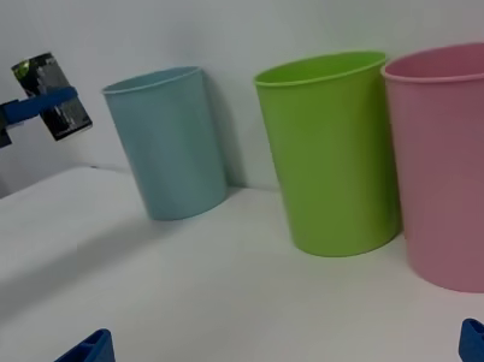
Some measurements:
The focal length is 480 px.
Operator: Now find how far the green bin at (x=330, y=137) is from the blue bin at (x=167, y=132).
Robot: 29.7 centimetres
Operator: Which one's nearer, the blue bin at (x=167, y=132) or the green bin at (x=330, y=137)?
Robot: The green bin
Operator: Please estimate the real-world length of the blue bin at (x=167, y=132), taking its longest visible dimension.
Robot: 25.3 centimetres
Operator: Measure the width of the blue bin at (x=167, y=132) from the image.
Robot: 14.1 centimetres
